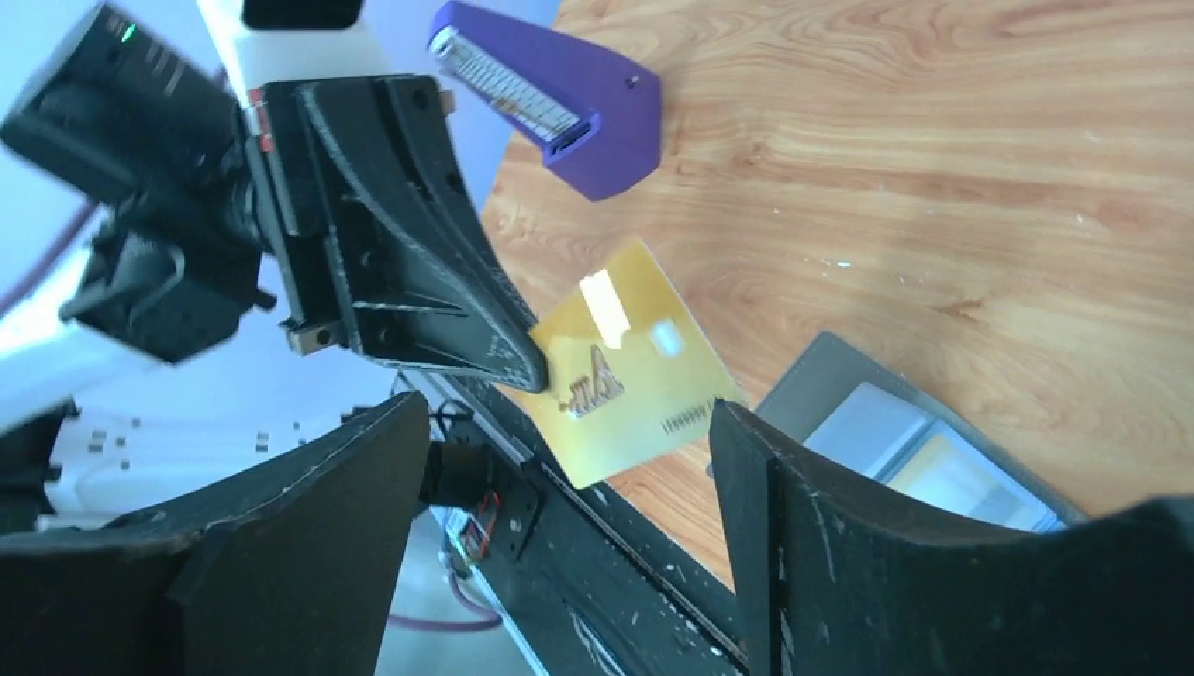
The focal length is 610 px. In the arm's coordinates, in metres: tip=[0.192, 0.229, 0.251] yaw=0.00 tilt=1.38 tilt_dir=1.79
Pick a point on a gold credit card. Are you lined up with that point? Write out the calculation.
Gold credit card: pixel (639, 376)
Spot straight below the gripper: (668, 432)
Error right in the picture ~ -0.002 m
Error up in the picture ~ 0.015 m
Picture right, in the arm's axes = (cos(yaw), sin(yaw)) = (cos(0.00), sin(0.00)) = (1.000, 0.000)
Picture up, in the arm's axes = (-sin(yaw), cos(yaw)) = (0.000, 1.000)
Move = error right * picture right + error up * picture up = -0.002 * (1.000, 0.000) + 0.015 * (0.000, 1.000) = (-0.002, 0.015) m
Goal = tip + move = (0.192, 0.229) + (-0.002, 0.015) = (0.190, 0.244) m
Length of the move = sqrt((-0.002)**2 + 0.015**2) = 0.015 m
Lined up (within 0.02 m)? 0.015 < 0.02, so yes
